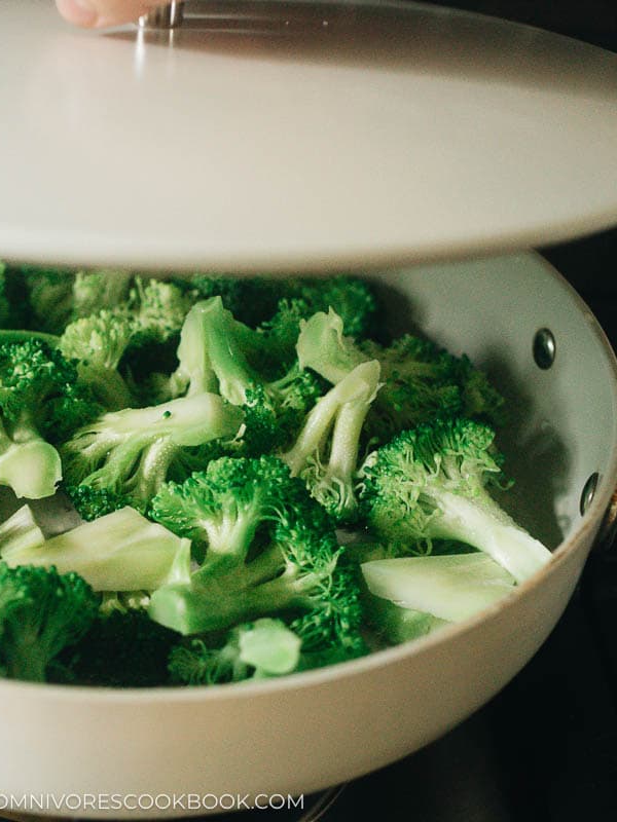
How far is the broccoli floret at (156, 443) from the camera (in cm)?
56.3
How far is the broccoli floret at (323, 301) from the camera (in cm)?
62.7
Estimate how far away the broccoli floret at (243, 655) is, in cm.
50.9
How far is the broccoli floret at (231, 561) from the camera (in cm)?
52.9
